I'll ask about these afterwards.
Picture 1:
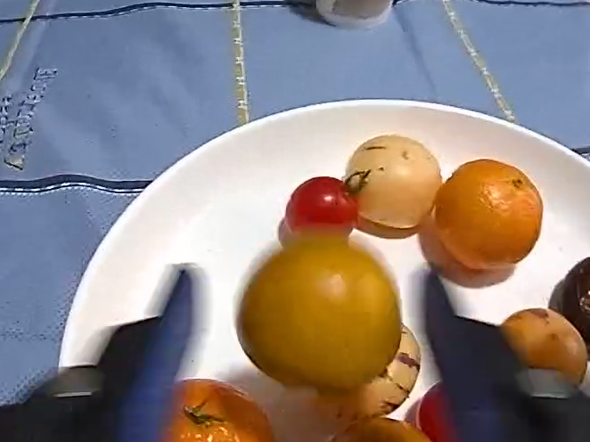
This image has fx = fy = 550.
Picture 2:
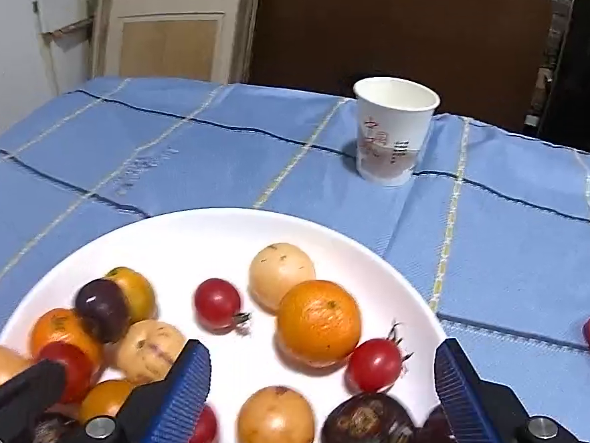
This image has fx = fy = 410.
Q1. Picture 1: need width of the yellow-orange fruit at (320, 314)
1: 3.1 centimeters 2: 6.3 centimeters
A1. 1: 3.1 centimeters

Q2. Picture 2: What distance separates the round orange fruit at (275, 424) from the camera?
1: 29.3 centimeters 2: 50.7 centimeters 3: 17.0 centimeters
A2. 3: 17.0 centimeters

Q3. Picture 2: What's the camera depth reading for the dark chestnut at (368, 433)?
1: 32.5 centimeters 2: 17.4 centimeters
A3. 2: 17.4 centimeters

